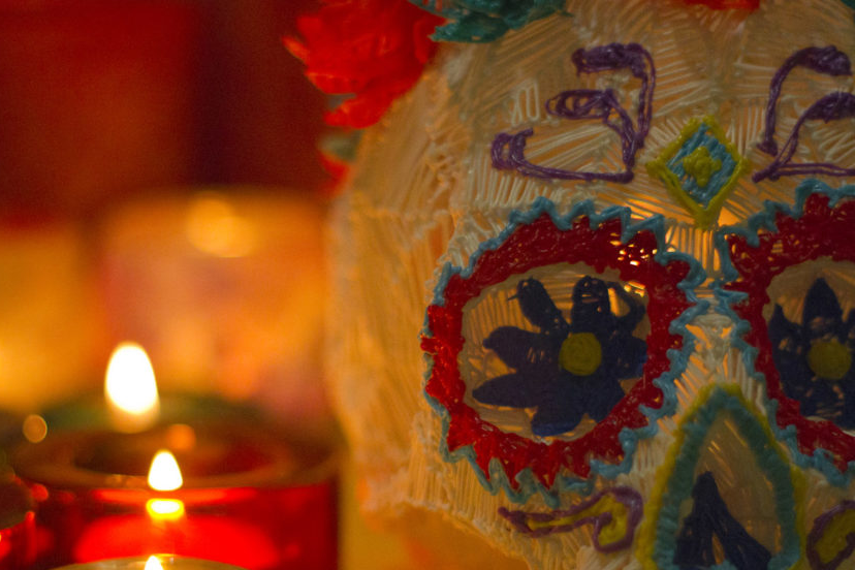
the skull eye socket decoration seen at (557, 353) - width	3 inches.
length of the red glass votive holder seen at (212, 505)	3 inches.
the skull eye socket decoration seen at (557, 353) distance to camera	14 inches.
